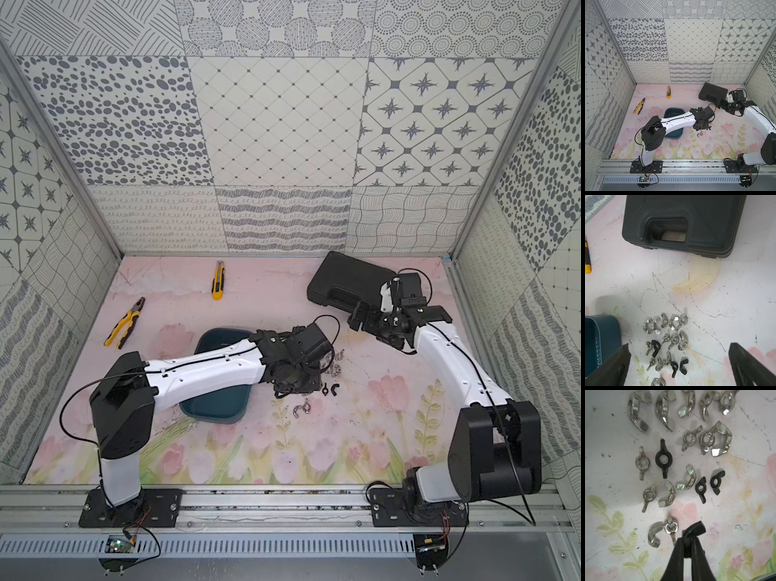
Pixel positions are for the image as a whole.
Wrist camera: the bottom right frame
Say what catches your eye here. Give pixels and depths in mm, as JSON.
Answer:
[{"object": "black wing nut", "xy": [694, 530], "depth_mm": 92}]

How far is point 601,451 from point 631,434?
0.124 feet

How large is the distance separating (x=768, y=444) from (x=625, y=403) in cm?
19.9

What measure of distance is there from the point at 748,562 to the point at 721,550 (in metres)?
0.074

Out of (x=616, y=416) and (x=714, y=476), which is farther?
(x=714, y=476)

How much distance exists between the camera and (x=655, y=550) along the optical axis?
0.165 meters

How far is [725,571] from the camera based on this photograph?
0.653ft

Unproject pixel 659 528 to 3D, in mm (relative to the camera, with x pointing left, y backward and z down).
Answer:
(29, -152, 56)

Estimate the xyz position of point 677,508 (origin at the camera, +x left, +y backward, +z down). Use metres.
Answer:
(0.005, -0.155, 0.031)

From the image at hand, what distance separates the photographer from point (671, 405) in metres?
0.123

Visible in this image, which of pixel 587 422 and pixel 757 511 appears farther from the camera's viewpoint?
pixel 757 511

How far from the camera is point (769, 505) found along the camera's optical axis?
182 millimetres

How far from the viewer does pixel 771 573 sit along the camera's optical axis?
8.84 inches

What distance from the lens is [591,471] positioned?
0.128m

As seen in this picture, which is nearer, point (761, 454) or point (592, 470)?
point (592, 470)

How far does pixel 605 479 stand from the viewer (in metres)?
0.132

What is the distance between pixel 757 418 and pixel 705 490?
120mm

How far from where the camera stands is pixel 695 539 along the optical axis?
0.290ft
